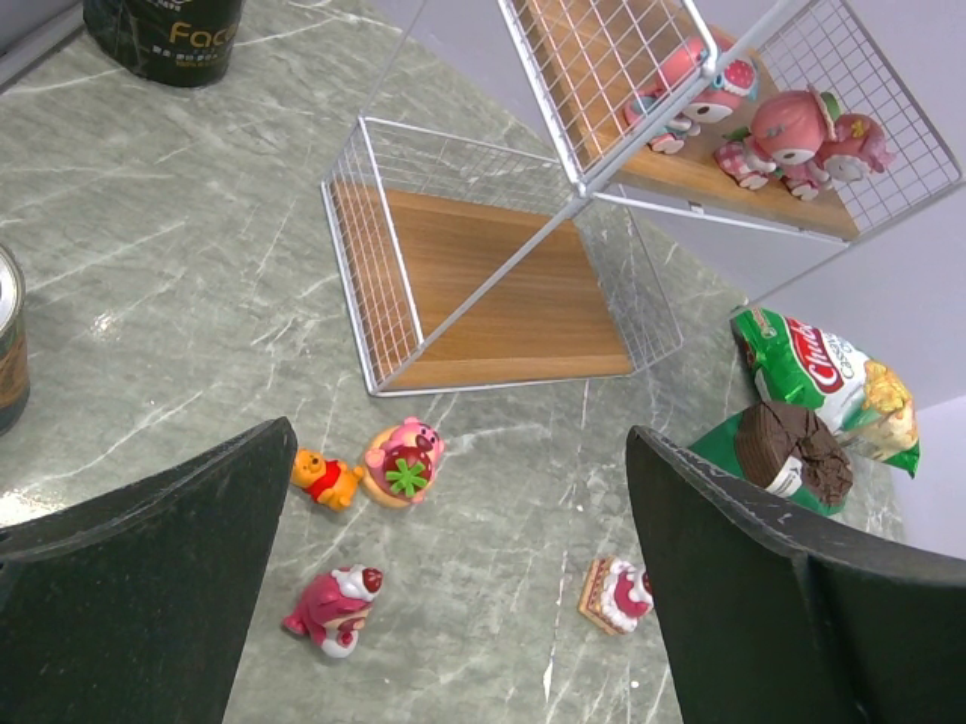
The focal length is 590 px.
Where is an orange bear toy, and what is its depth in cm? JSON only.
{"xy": [329, 483], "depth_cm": 37.4}
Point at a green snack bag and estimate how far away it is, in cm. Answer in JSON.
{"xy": [803, 365], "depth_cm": 69.8}
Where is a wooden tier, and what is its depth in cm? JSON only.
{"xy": [689, 174], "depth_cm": 31.7}
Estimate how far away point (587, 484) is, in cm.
52.9
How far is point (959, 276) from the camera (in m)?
0.757
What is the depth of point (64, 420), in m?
0.327
